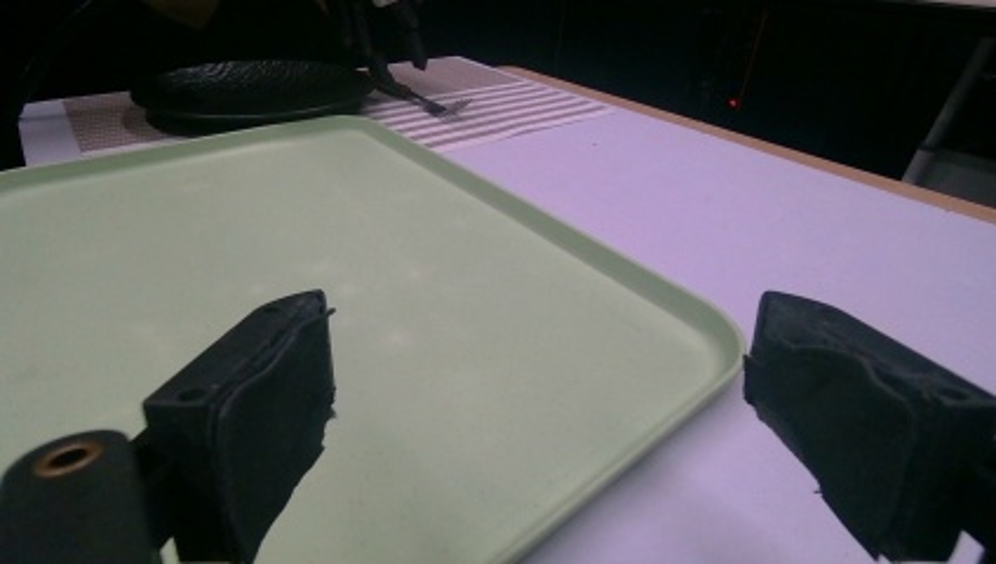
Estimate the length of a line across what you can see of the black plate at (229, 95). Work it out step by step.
True span ~ 20.4 cm
Opposite edges: (135, 101), (371, 85)
Span in pixels = sqrt((371 - 135)**2 + (101 - 85)**2) = 237 px
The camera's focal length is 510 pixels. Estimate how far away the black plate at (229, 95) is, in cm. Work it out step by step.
Distance from the camera = focal length * true span / span in pixels = 510 * 20.4 / 237 = 43.9 cm
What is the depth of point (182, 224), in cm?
29.7
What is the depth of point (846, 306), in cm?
26.2
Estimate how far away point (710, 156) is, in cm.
43.9
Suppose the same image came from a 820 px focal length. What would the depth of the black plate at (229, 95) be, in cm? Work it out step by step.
Distance from the camera = focal length * true span / span in pixels = 820 * 20.4 / 237 = 70.6 cm
